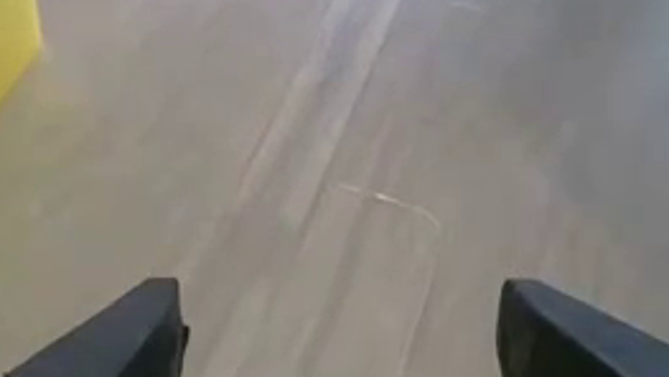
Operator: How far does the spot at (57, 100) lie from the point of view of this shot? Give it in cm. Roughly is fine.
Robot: Close to 35 centimeters.
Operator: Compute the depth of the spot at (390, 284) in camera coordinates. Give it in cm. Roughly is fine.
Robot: Depth: 31 centimeters.
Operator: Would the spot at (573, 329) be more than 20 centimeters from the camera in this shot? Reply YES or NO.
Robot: NO
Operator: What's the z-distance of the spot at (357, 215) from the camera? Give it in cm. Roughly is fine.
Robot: Its depth is about 32 centimeters.
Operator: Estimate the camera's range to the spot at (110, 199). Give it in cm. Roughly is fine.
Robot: It's about 32 centimeters away.
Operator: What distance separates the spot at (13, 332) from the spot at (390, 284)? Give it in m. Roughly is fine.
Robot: That's roughly 0.14 meters.
